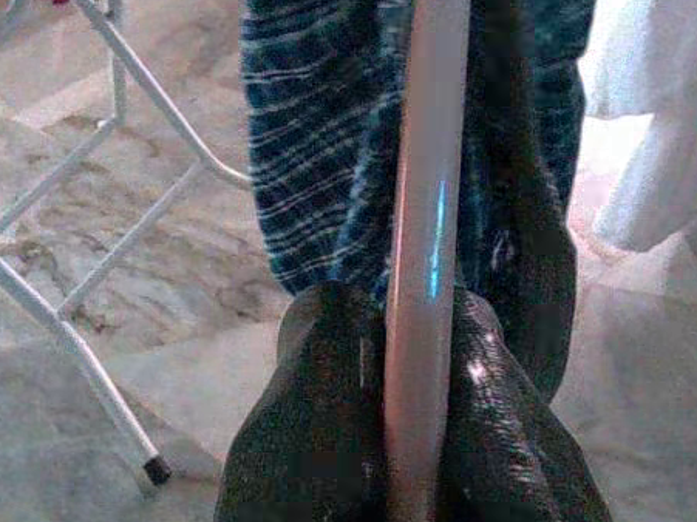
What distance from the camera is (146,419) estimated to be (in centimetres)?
83.2

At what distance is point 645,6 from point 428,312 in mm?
731

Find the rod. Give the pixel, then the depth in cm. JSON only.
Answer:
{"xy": [419, 295], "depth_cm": 6.7}

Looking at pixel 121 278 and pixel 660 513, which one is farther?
pixel 121 278

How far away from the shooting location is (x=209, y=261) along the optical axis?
0.992 meters

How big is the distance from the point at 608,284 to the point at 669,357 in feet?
0.428

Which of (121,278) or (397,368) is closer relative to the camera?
(397,368)

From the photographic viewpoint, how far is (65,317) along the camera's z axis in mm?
803

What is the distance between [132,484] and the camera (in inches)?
30.57

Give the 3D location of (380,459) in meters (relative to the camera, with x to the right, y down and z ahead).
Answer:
(0.003, 0.020, 0.061)

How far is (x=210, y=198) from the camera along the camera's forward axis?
1085mm

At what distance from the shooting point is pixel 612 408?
0.785 m

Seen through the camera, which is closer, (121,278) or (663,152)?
(663,152)

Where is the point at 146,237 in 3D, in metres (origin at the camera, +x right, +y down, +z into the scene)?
(-0.337, -0.039, 1.041)

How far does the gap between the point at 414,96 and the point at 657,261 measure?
95.4 centimetres

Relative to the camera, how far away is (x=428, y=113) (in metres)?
0.074

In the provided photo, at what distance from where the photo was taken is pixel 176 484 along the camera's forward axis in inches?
30.35
